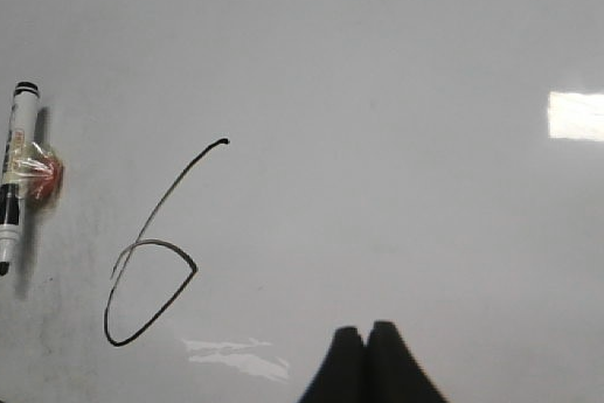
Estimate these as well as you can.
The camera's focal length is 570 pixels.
### Robot, is the marker at [25, 111] under 0.7 meters from your finger tips? True or false?
True.

